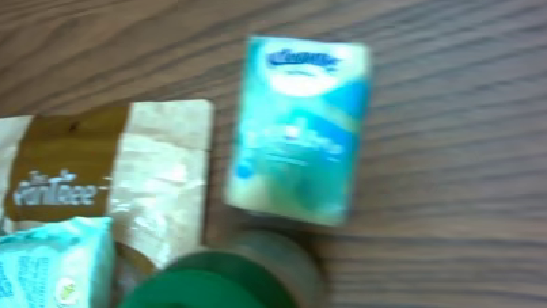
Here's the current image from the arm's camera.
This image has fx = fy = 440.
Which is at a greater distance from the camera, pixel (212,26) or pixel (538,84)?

pixel (212,26)

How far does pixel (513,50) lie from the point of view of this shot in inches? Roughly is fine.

8 inches

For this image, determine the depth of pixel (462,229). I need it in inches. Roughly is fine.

8 inches

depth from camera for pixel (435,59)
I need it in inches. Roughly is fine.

8 inches

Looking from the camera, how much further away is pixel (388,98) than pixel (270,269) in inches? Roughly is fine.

2 inches

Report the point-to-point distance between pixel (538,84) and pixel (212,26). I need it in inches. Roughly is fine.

6 inches

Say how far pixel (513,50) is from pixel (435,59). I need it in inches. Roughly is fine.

1 inch

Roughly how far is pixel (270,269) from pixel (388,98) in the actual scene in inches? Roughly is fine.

4 inches

